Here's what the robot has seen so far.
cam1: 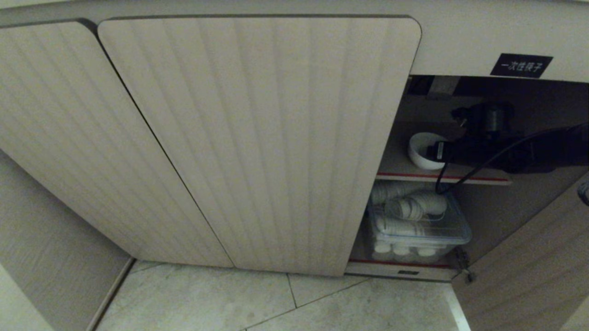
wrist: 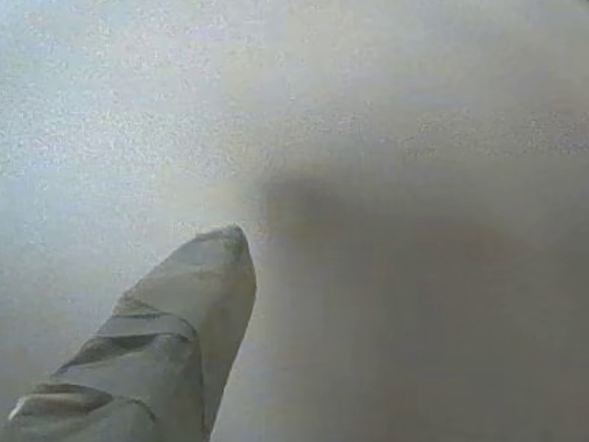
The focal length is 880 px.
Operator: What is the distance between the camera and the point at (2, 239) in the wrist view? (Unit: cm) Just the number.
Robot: 13.9
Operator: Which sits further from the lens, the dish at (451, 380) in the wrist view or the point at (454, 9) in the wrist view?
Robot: dish at (451, 380) in the wrist view
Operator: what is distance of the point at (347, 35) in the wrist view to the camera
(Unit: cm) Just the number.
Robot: 12.6
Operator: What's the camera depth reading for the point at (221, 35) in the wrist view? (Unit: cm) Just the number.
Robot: 13.0
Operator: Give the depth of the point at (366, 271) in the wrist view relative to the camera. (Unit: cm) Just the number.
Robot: 14.2
